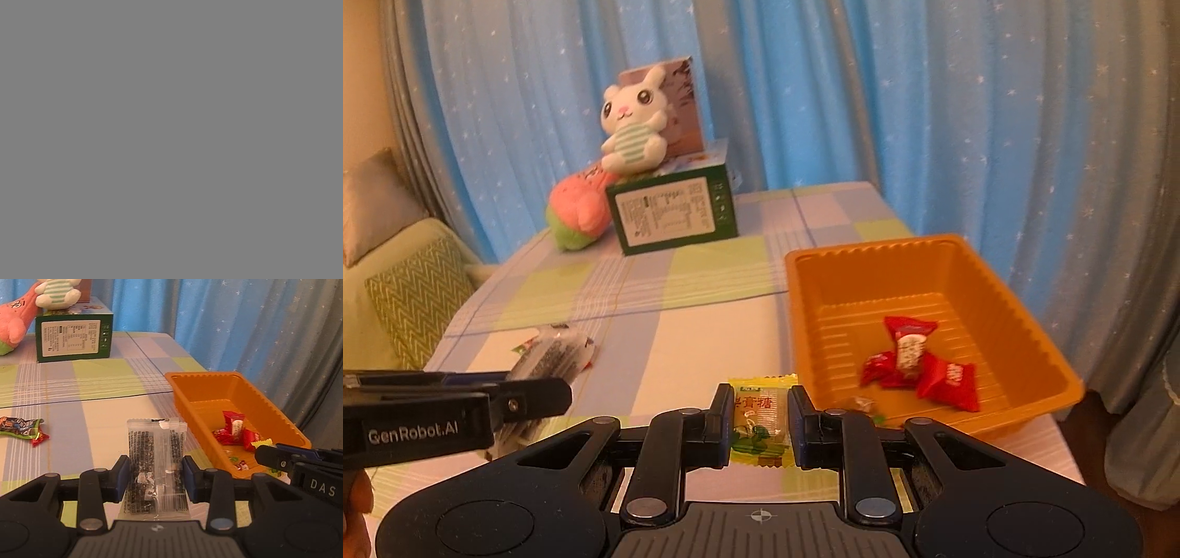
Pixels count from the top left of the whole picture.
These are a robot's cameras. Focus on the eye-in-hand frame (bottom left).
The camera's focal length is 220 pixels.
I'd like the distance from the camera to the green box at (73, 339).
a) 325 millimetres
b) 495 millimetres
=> b
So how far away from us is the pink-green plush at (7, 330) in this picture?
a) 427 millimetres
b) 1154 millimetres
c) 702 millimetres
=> a
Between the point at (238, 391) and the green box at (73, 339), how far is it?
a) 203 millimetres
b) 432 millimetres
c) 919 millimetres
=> b
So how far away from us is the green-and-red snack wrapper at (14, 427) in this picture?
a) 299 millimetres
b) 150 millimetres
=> a
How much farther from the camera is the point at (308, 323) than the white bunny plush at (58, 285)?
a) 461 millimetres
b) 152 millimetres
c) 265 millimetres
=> a
